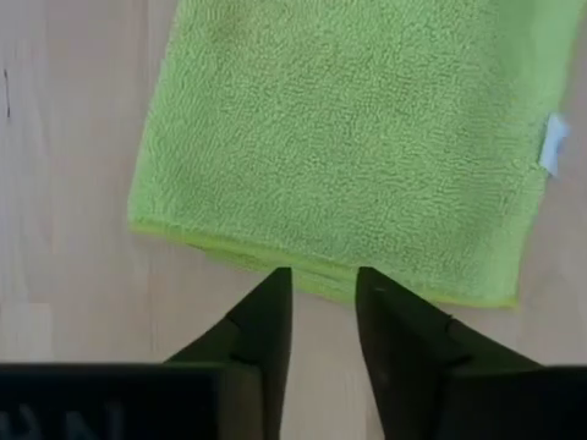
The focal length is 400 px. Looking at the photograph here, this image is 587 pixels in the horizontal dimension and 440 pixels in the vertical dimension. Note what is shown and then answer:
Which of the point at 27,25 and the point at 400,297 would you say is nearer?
the point at 400,297

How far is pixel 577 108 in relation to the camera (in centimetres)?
15.8

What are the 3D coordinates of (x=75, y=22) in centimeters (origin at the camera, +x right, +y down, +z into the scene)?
(-9.6, -8.7, 17.2)

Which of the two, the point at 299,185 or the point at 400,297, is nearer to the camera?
the point at 400,297

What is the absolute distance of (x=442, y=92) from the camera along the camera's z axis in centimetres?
15.6

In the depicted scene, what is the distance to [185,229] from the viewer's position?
163 millimetres

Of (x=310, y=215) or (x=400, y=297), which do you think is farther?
(x=310, y=215)

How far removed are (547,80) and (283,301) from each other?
0.470 ft

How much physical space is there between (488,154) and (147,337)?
0.533 feet

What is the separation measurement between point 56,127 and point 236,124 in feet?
0.27

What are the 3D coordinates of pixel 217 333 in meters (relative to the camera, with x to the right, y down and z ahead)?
(-0.013, 0.020, 0.069)

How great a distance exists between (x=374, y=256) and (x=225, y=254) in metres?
0.06

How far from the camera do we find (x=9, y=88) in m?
0.17

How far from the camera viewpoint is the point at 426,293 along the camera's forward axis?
16.4 cm

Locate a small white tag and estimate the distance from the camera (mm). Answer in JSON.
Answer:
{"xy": [553, 142], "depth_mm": 158}

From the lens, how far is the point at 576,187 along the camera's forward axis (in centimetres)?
15.9

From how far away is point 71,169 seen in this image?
0.17m

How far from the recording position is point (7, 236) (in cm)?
17.6
